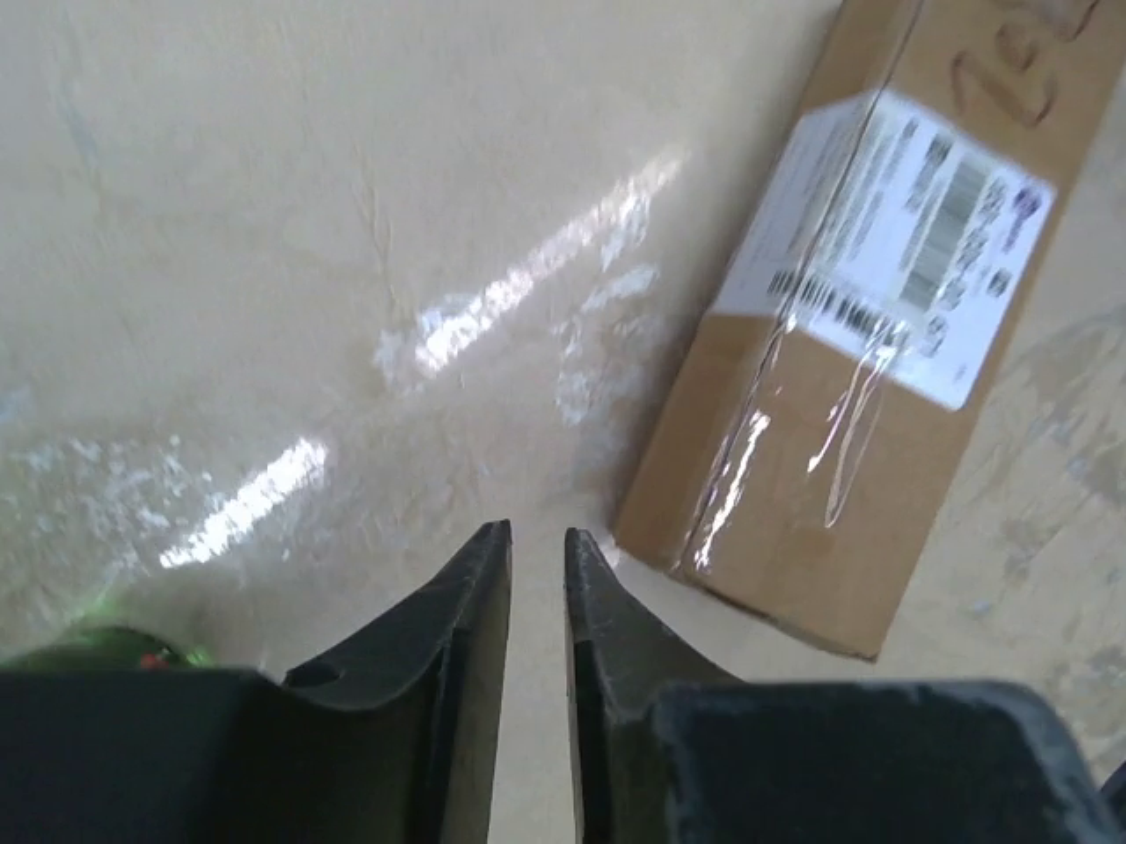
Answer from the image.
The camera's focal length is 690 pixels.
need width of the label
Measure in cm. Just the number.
8.2
